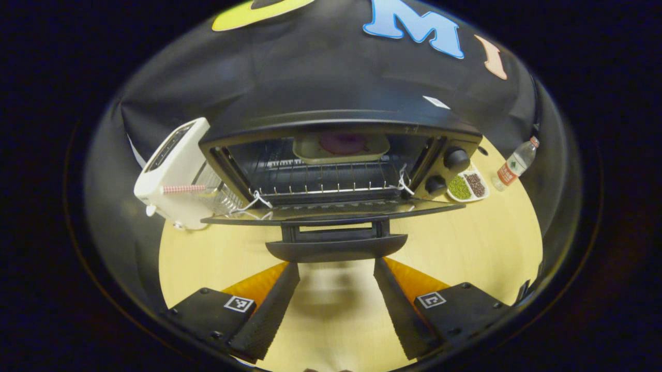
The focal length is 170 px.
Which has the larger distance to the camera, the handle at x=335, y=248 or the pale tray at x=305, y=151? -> pale tray
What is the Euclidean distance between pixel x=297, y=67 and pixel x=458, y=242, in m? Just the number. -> 0.618
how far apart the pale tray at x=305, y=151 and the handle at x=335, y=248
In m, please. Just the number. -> 0.200
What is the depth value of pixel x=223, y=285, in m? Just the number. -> 0.208
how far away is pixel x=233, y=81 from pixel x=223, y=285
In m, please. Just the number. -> 0.598
